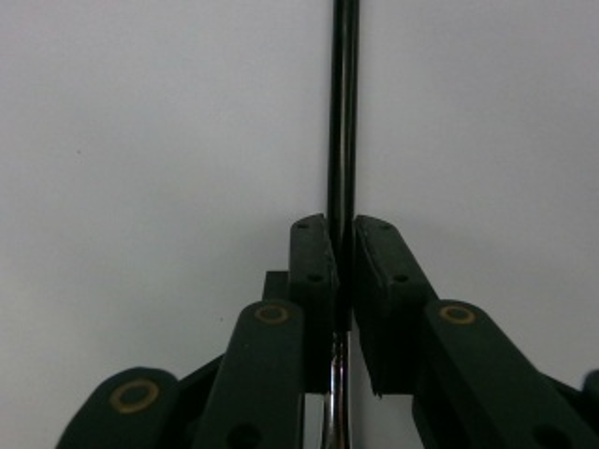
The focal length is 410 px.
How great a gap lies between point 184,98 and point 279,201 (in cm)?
4.0

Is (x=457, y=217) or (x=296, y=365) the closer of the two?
(x=296, y=365)

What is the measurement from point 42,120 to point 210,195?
5.3 centimetres

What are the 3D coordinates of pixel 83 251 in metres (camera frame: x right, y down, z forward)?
(-0.060, 0.008, 0.114)

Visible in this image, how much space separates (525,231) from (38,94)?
0.466ft

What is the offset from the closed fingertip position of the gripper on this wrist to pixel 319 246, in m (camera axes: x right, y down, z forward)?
(-0.007, -0.002, -0.029)

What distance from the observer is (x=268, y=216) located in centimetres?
11.2

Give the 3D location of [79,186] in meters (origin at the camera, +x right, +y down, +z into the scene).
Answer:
(-0.062, -0.011, 0.115)

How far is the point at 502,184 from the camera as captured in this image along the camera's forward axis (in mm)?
110

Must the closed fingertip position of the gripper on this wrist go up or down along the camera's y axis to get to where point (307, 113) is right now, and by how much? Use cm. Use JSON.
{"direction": "up", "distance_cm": 3.7}

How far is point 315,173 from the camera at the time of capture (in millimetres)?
113

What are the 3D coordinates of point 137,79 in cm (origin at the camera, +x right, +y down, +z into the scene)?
(-4.6, -4.1, 11.6)

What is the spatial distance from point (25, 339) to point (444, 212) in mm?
121

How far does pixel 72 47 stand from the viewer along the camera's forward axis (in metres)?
0.12

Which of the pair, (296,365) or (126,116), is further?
(126,116)

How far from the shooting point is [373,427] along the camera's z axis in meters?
0.09

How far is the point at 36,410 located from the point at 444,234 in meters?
0.12

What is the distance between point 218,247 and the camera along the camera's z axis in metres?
0.11

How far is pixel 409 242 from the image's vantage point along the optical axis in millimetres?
110

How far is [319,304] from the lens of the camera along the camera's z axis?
75 millimetres

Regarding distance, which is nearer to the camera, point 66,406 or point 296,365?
point 296,365

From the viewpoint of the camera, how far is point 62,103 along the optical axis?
117 mm

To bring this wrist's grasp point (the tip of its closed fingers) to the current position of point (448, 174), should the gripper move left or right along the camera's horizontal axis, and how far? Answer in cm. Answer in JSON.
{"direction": "right", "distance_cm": 3.0}

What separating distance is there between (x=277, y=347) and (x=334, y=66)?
82mm

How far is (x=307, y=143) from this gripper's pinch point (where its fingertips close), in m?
0.03
